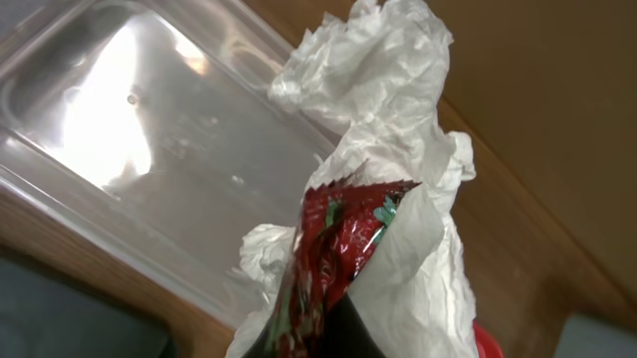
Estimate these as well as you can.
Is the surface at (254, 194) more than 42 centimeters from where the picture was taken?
no
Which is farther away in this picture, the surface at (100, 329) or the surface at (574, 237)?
surface at (574, 237)
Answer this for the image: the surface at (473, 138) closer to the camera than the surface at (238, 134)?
no
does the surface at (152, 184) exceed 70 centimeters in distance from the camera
no
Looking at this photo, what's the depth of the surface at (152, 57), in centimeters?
29.8
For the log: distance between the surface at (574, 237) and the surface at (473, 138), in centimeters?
23.0
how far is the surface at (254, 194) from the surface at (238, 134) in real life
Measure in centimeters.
6.1
